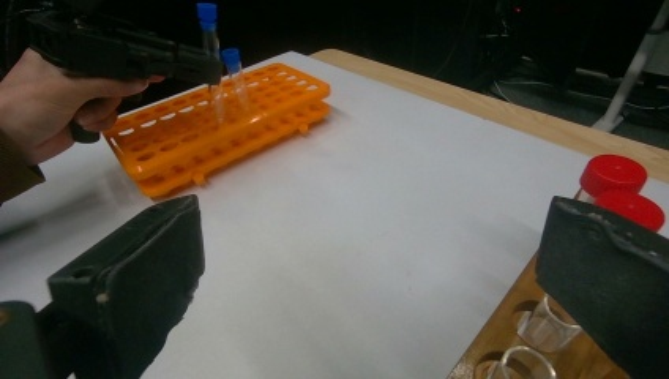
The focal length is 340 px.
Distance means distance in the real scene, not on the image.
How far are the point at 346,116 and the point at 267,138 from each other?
0.118 m

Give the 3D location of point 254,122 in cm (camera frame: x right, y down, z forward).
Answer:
(-8.5, -7.2, 37.1)

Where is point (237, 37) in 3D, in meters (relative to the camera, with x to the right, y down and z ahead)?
(-0.316, -0.498, 1.121)

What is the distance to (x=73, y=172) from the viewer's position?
0.400 m

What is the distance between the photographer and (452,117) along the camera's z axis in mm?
432

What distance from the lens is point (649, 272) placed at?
0.060 meters

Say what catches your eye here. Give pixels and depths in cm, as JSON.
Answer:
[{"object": "wooden rack", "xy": [504, 315], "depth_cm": 14.5}]

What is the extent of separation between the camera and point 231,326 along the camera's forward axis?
0.242 meters

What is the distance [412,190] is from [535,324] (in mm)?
207

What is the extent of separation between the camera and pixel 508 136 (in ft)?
1.284

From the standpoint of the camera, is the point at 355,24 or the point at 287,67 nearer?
the point at 287,67

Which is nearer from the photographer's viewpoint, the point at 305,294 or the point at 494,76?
the point at 305,294

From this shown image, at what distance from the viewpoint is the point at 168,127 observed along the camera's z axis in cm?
37.0

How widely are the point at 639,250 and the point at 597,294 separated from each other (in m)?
0.013

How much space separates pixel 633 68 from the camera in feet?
4.236

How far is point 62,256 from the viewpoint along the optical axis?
30.3cm

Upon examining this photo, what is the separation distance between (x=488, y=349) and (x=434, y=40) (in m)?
1.589

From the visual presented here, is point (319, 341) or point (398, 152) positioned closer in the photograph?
point (319, 341)
